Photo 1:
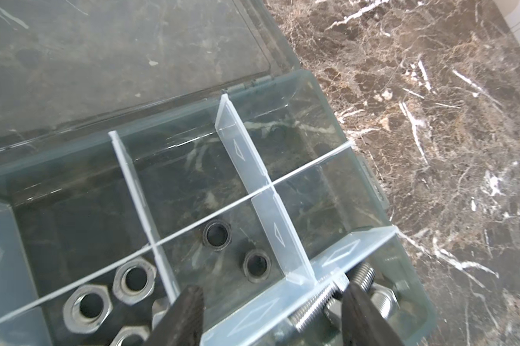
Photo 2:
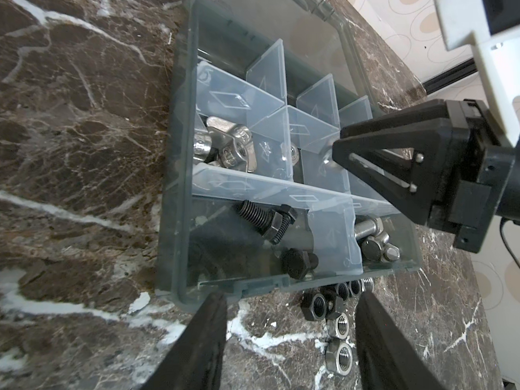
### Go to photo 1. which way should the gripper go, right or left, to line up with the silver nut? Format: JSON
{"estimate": "left"}

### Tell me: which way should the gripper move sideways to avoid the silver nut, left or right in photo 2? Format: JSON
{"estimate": "left"}

